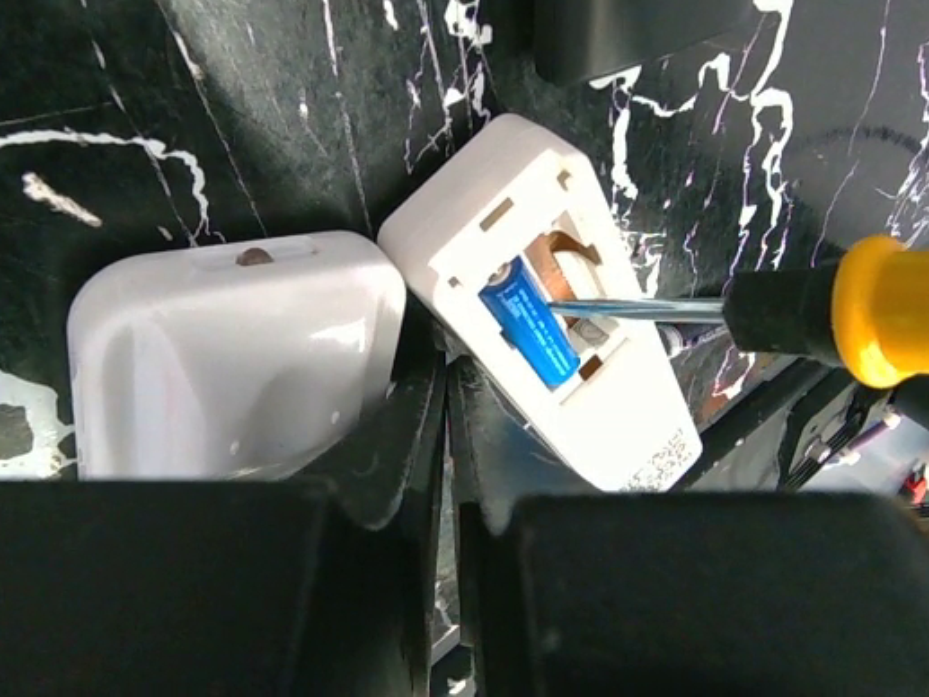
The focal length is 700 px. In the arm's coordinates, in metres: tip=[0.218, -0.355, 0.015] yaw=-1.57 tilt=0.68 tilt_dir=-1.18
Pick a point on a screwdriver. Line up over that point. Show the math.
Screwdriver: pixel (892, 311)
Going straight down, the gripper lands at: (437, 356)
Offset right in the image ≈ 0.013 m
Offset up in the image ≈ 0.054 m
Image right, in the arm's axes = (cos(yaw), sin(yaw)) = (cos(-1.57), sin(-1.57)) = (0.001, -1.000)
Image up, in the arm's axes = (-sin(yaw), cos(yaw)) = (1.000, 0.001)
Move = offset right · image right + offset up · image up = 0.013 · (0.001, -1.000) + 0.054 · (1.000, 0.001) = (0.054, -0.013) m
Goal = tip + move = (0.218, -0.355) + (0.054, -0.013) = (0.272, -0.368) m
Length of the move = √(0.054² + (-0.013)²) = 0.056 m
Already lined up (within 0.02 m)? 0.056 ≥ 0.02, so no
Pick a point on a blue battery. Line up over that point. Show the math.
Blue battery: pixel (513, 297)
Going straight down, the gripper lands at: (437, 356)
Offset right in the image ≈ 0.005 m
Offset up in the image ≈ 0.025 m
Image right, in the arm's axes = (cos(yaw), sin(yaw)) = (cos(-1.57), sin(-1.57)) = (0.001, -1.000)
Image up, in the arm's axes = (-sin(yaw), cos(yaw)) = (1.000, 0.001)
Move = offset right · image right + offset up · image up = 0.005 · (0.001, -1.000) + 0.025 · (1.000, 0.001) = (0.025, -0.005) m
Goal = tip + move = (0.218, -0.355) + (0.025, -0.005) = (0.243, -0.360) m
Length of the move = √(0.025² + (-0.005)²) = 0.025 m
Already lined up (within 0.02 m)? 0.025 ≥ 0.02, so no
